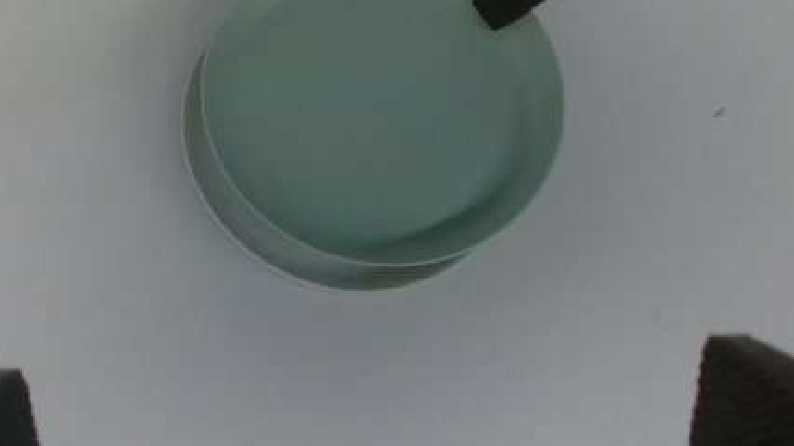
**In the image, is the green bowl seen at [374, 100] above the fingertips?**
Yes.

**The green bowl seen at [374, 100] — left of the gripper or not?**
No.

